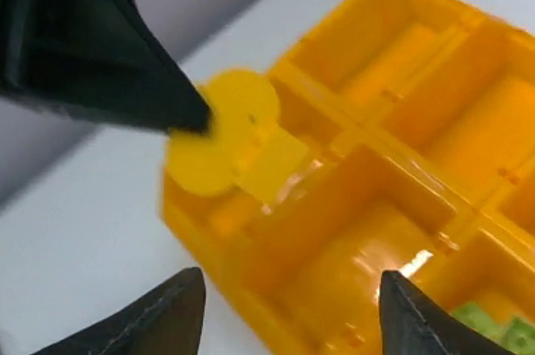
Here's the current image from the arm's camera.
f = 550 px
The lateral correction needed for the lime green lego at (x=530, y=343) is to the right.
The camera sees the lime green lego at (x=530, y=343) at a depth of 15.1 in.
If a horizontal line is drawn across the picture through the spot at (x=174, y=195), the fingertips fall below it.
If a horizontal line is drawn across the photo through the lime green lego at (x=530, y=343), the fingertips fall above it.
